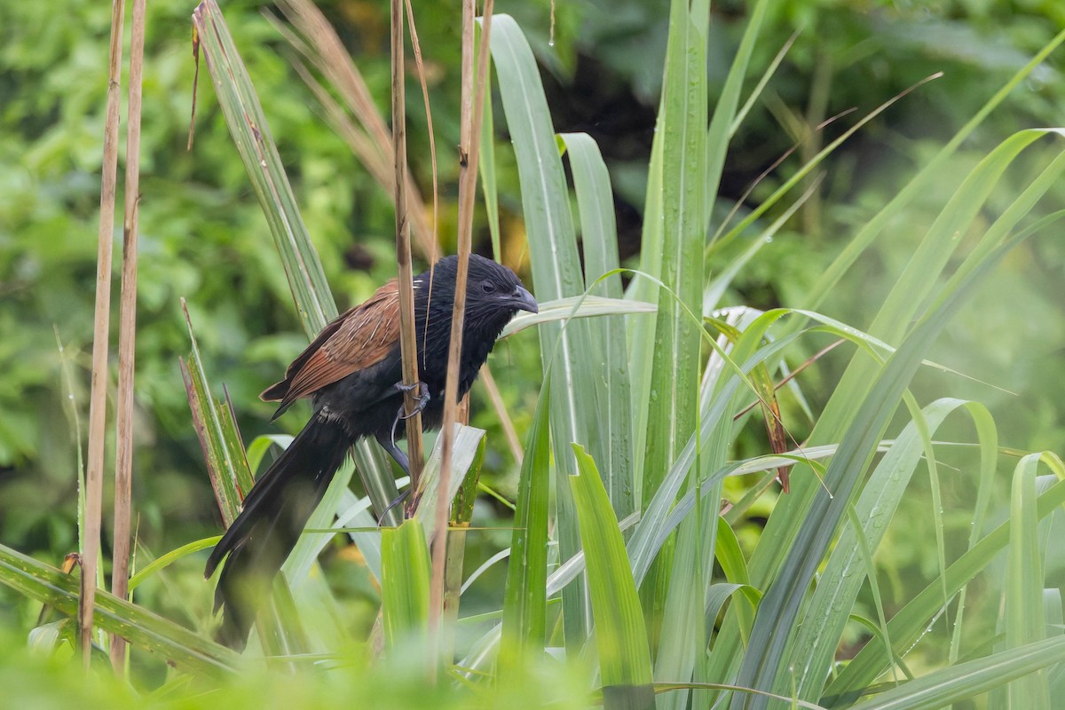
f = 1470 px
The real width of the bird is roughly 11.6 cm.
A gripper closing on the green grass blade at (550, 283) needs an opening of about 2.9 cm.
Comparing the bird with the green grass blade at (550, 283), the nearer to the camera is the green grass blade.
